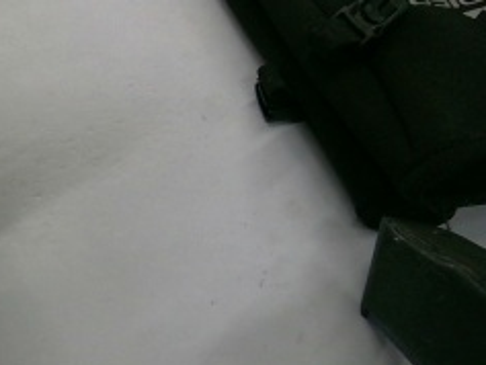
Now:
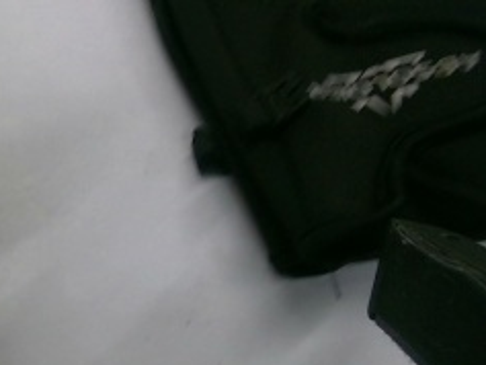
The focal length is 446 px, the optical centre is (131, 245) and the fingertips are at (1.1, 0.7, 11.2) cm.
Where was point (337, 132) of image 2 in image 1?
[447, 42]
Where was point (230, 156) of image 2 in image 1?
[304, 92]
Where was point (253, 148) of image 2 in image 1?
[334, 77]
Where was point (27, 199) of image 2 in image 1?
[70, 150]
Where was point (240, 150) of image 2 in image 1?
[317, 83]
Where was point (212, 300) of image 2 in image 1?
[288, 258]
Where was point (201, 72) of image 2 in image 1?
[266, 5]
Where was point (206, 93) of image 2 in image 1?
[269, 23]
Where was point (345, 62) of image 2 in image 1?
out of view
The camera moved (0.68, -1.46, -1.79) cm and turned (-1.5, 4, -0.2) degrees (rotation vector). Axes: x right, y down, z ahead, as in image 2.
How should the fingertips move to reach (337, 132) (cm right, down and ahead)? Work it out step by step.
Same point in image 1: (447, 42)
Lens distortion: small
Corrected for the turn = (447, 42) rotated by (1.5, -4, 0.2) degrees = (406, 38)
Shift in y = 38 − 132 = -94 px
Pixels from centre = 38 − 245 = -207 px
Depth = (focal length × move down − pixels from centre × move ahead) / shift = (446 × (-1.46) − (-207) × (-1.79)) / (-94) = (-651.16 − 370.53) / (-94) = -1021.69 / (-94) = 10.9 cm
Right of the camera = (x − centre x) × depth / focal length = (337 − 131) × 10.9 / 446 = 5.0 cm
Down from the camera = (y − centre y) × depth / focal length = (132 − 245) × 10.9 / 446 = -2.8 cm
Offset = (right, down, depth) − fingertips = (5.0, -2.8, 10.9) − (1.1, 0.7, 11.2) = (3.9, -3.5, -0.3) cm
Would the fingertips close on that exact spot? no
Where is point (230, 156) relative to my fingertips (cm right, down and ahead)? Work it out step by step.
Same point in image 1: (304, 92)
Lens distortion: small
Corrected for the turn = (304, 92) rotated by (1.5, -4, 0.2) degrees = (271, 83)
Shift in y = 83 − 156 = -73 px
Pixels from centre = 83 − 245 = -162 px
Depth = (focal length × move down − pixels from centre × move ahead) / shift = (446 × (-1.46) − (-162) × (-1.79)) / (-73) = (-651.16 − 289.98) / (-73) = -941.14 / (-73) = 12.9 cm
Right of the camera = (x − centre x) × depth / focal length = (230 − 131) × 12.9 / 446 = 2.9 cm
Down from the camera = (y − centre y) × depth / focal length = (156 − 245) × 12.9 / 446 = -2.6 cm
Offset = (right, down, depth) − fingertips = (2.9, -2.6, 12.9) − (1.1, 0.7, 11.2) = (1.8, -3.3, 1.7) cm
Would the fingertips close on that exact spot? no
